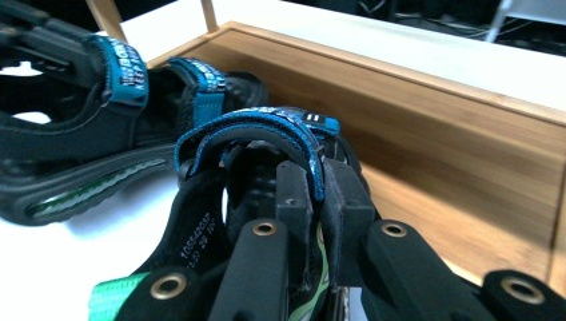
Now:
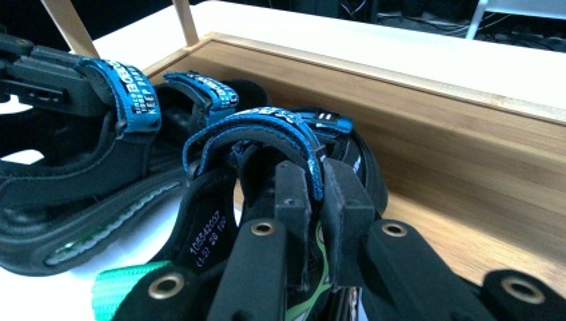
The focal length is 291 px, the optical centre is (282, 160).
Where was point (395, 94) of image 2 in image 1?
[401, 87]
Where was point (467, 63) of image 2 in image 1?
[474, 63]
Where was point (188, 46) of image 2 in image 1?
[209, 33]
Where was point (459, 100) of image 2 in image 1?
[462, 97]
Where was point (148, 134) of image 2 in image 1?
moved
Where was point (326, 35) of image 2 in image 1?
[340, 29]
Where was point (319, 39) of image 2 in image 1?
[333, 33]
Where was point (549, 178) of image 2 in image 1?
[537, 171]
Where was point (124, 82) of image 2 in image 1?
moved
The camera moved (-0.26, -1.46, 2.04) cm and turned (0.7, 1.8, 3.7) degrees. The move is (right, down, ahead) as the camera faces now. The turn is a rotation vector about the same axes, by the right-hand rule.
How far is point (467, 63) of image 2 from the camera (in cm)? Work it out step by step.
Same point in image 1: (474, 63)
Lens distortion: small
Corrected for the turn = (474, 63) rotated by (-0.7, -1.8, -3.7) degrees = (454, 57)
Disparity in x = 454 - 467 = -13 px
Pixels from centre = 454 - 282 = 172 px
Depth = (focal length · move right - pixels from centre · move ahead) / disparity = (291 · (-0.26) - 172 · 2.04) / (-13) = (-75.66 - 350.88) / (-13) = -426.54 / (-13) = 32.8 cm
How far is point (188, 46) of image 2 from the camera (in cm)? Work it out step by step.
Same point in image 1: (209, 33)
Lens distortion: small
Corrected for the turn = (209, 33) rotated by (-0.7, -1.8, -3.7) degrees = (192, 41)
Disparity in y = 41 - 46 = -5 px, too small to triangulate
Depth by eye ≈ 41.0 cm
